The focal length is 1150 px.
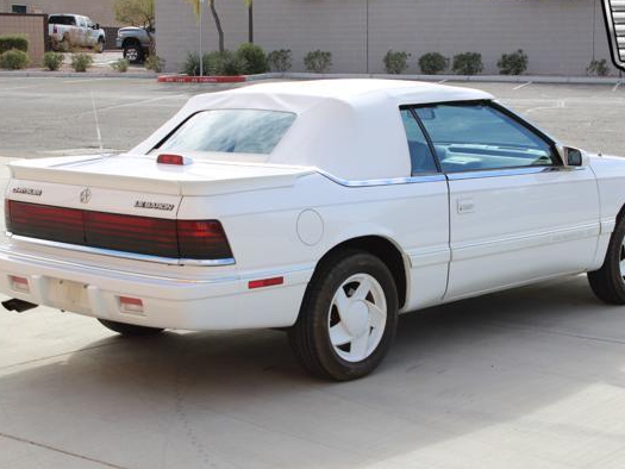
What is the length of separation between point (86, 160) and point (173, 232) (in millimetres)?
1128

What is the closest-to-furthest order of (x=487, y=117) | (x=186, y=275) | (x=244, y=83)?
(x=186, y=275), (x=487, y=117), (x=244, y=83)

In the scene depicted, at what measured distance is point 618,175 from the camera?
301 inches

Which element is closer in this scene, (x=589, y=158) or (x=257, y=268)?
(x=257, y=268)

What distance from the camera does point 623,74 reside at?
35.5 metres

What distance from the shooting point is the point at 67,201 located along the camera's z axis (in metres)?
6.00

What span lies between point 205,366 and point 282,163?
49.4 inches

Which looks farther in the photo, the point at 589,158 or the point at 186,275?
the point at 589,158

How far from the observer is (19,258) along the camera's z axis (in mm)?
6126

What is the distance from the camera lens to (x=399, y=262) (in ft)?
20.9

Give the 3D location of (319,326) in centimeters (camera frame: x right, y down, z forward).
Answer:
(4, 47, 584)

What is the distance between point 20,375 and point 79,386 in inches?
17.1

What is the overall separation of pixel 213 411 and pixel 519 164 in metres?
2.62

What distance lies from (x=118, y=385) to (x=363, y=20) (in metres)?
34.4

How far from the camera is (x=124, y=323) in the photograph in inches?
245

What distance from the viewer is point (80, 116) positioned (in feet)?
82.3

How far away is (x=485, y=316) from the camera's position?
761cm

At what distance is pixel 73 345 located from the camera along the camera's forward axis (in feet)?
22.8

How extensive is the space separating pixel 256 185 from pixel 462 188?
150 centimetres

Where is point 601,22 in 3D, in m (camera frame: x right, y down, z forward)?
(9.17, -6.74, 36.27)

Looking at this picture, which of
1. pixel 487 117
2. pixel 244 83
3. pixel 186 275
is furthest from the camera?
pixel 244 83

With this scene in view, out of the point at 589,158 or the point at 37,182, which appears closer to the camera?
the point at 37,182

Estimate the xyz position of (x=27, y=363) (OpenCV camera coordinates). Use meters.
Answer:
(-1.63, 0.74, 6.60)
